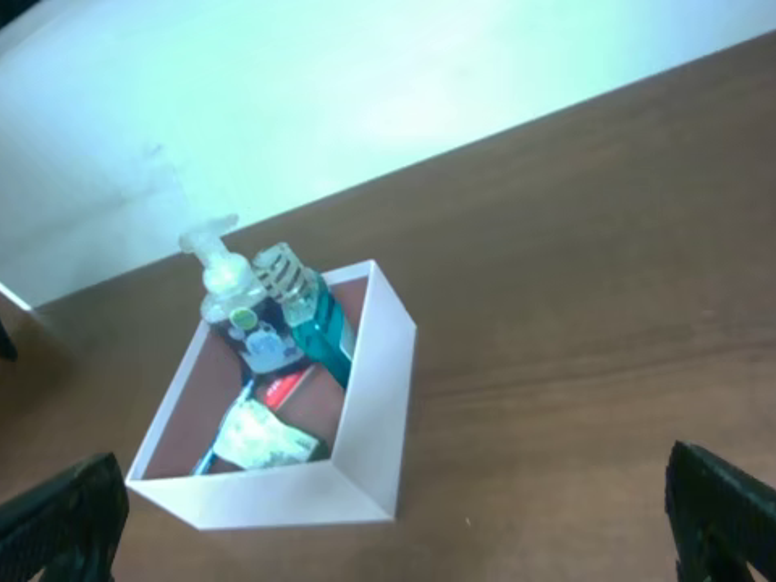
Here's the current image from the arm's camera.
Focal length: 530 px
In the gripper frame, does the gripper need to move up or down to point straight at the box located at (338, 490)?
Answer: The gripper should go down.
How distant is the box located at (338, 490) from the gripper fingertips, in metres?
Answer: Approximately 0.276 metres.
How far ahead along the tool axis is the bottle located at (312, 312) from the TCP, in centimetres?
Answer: About 26.1 centimetres.
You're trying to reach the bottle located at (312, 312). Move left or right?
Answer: My answer: left.
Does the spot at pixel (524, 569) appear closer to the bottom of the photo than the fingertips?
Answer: Yes.
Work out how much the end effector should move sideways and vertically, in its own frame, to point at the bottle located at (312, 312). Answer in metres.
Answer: It's 0.046 metres left and 0.099 metres down.
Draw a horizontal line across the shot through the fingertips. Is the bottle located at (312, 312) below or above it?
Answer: In the shot, the bottle located at (312, 312) is above the fingertips.
